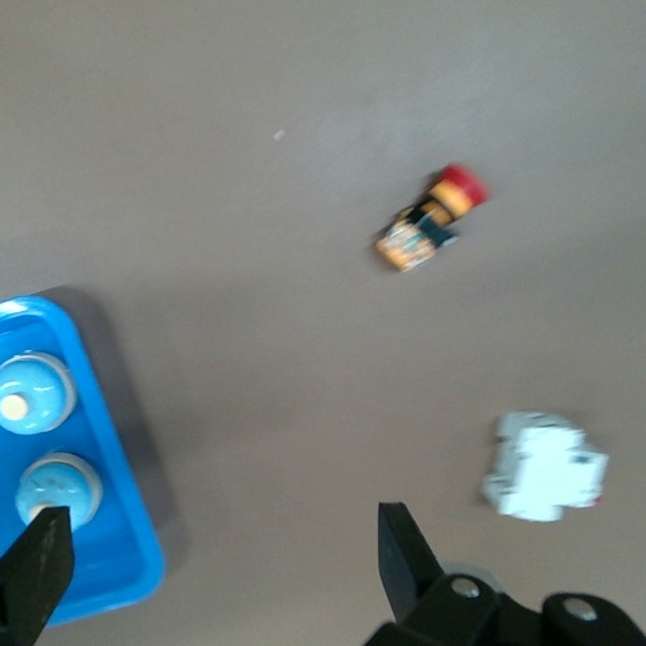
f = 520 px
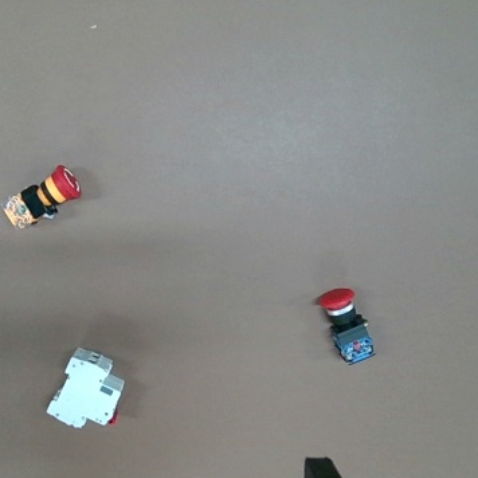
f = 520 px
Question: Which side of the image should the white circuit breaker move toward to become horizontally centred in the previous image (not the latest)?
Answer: left

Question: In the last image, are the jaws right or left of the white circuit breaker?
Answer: right

